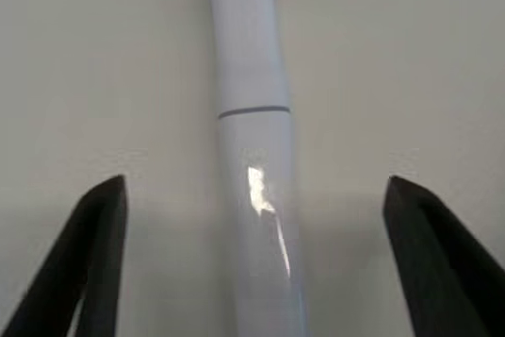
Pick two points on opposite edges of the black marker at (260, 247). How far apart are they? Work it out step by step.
Physical size ≈ 1.4 cm
Opposite edges: (233, 250), (299, 244)
Apparent size = √((299 − 233)² + (250 − 244)²) = 66 px
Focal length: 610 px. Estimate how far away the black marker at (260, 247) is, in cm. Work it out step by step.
Depth = focal length × physical size ÷ apparent size = 610 × 1.4 ÷ 66 = 12.9 cm
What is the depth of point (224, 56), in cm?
13.5
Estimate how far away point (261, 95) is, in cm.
13.1
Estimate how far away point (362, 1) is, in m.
0.147
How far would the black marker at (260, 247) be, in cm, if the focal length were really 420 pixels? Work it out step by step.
Depth = focal length × physical size ÷ apparent size = 420 × 1.4 ÷ 66 = 8.9 cm
